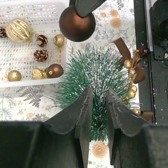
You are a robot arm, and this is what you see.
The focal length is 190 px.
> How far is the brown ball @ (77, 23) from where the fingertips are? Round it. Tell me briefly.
Measured at the fingertips, my distance to the brown ball @ (77, 23) is 0.11 m.
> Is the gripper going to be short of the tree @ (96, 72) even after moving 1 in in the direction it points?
Yes.
